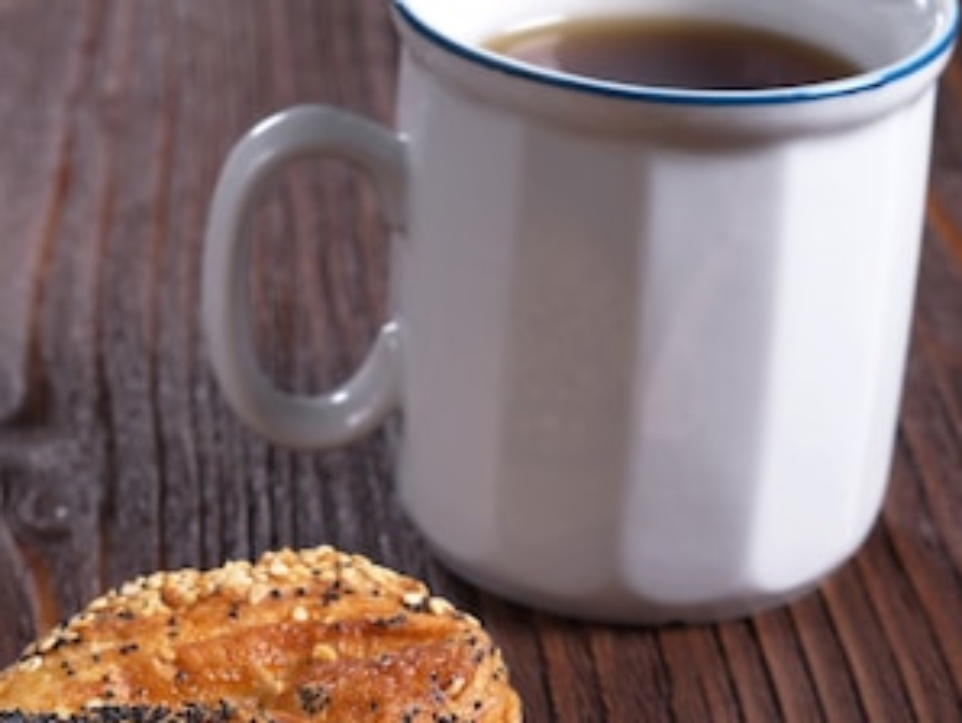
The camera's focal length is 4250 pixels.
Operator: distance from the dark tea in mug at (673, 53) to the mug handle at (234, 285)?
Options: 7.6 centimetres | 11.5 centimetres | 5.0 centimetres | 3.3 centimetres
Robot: 7.6 centimetres
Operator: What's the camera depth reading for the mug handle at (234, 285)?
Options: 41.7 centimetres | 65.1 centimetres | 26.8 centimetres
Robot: 65.1 centimetres
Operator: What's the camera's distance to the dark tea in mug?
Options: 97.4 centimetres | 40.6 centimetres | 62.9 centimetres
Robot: 62.9 centimetres
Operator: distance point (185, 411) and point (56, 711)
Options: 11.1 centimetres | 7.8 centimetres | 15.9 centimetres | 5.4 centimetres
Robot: 15.9 centimetres
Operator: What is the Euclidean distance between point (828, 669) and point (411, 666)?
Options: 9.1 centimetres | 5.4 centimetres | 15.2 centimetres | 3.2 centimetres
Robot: 9.1 centimetres
